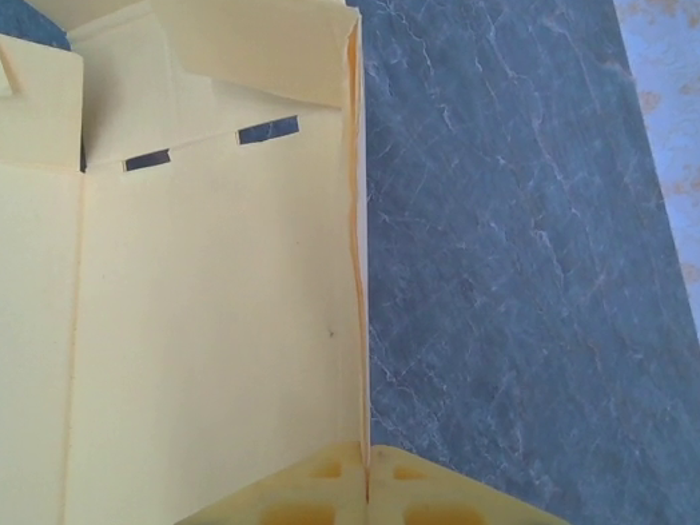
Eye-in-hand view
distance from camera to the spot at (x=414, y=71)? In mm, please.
262 mm
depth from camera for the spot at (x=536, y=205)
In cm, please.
30.4 cm
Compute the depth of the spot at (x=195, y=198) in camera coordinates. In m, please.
0.153 m
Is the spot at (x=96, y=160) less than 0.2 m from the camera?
yep
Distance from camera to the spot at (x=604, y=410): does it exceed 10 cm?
yep
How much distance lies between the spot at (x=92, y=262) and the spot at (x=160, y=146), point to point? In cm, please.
4.1 cm
